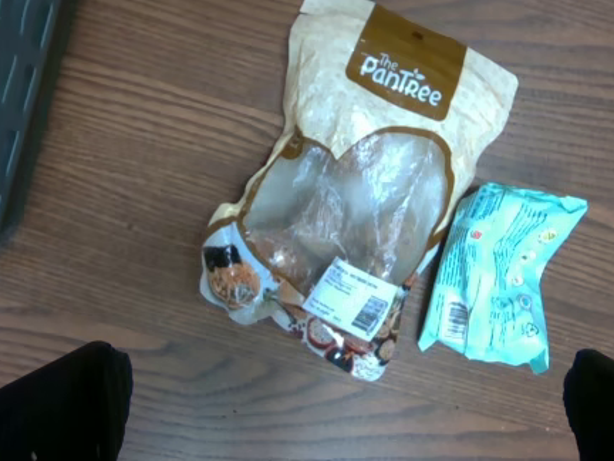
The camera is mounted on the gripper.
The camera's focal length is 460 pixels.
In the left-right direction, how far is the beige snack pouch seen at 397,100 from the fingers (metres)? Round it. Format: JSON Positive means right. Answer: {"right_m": 0.03}
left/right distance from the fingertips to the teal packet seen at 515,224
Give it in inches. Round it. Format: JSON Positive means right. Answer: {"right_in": 4}
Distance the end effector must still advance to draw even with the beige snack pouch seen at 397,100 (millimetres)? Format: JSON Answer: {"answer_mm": 213}
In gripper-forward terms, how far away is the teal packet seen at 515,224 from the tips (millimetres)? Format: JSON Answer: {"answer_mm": 181}
